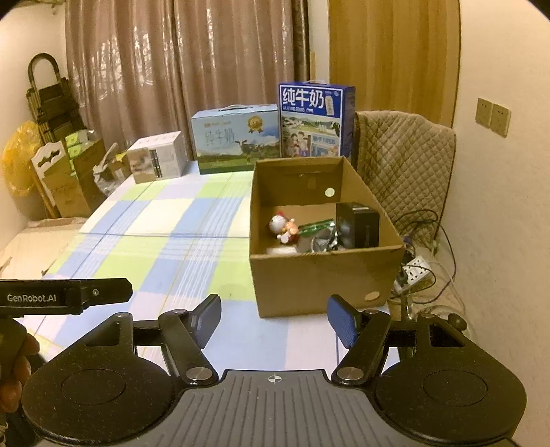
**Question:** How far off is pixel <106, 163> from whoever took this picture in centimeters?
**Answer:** approximately 119.1 centimeters

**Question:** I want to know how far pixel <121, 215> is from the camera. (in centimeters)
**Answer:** approximately 67.1 centimeters

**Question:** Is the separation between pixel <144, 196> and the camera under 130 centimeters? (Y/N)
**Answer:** Y

